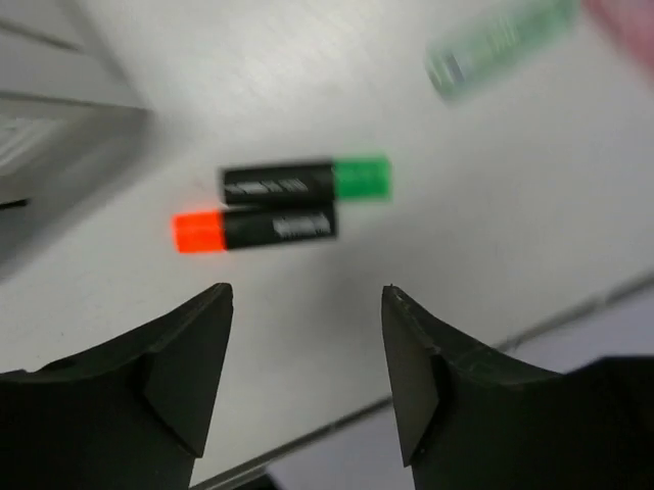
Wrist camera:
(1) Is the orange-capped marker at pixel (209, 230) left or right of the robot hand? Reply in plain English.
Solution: Left, that's it.
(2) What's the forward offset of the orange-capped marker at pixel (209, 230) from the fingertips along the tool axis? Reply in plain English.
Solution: Estimated 3.5 inches.
